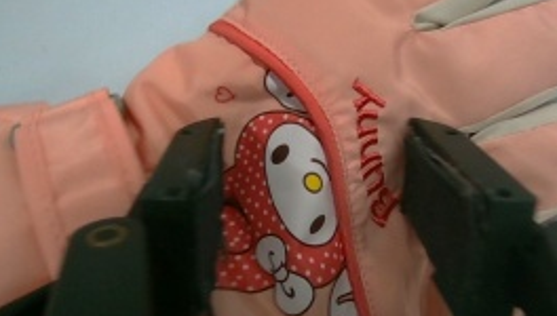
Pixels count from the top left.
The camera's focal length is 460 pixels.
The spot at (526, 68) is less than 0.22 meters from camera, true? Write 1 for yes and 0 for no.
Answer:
1
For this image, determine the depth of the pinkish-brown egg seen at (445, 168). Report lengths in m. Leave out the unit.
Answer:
No pinkish-brown egg in this image
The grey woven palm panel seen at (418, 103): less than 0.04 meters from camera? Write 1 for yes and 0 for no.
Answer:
Not in this picture
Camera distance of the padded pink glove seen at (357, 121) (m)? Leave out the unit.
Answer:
0.095
